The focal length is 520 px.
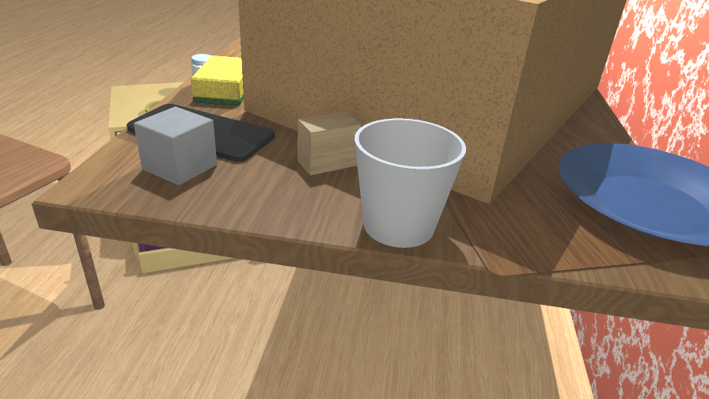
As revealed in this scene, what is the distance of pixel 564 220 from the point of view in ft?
1.467

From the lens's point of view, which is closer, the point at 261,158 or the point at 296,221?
the point at 296,221

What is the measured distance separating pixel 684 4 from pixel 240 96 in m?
1.029

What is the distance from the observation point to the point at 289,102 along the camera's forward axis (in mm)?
551

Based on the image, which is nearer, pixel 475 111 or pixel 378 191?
pixel 378 191

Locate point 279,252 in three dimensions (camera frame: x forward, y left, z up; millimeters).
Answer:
(411, 59, -42)

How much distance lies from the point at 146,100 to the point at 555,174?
136.0 cm

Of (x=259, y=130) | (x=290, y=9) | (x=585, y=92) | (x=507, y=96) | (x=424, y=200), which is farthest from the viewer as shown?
(x=585, y=92)

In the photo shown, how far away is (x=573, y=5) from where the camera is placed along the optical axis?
1.495ft

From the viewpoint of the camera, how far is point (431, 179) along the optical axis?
0.360 m

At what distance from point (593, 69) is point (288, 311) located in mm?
1079

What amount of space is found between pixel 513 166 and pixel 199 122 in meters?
0.287

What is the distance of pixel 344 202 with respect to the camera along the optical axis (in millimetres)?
452

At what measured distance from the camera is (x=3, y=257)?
1559mm

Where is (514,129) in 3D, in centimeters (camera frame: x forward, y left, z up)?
(44.1, -13.5, 5.9)

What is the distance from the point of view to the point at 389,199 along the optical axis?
1.226ft

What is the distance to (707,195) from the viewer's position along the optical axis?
1.582 ft
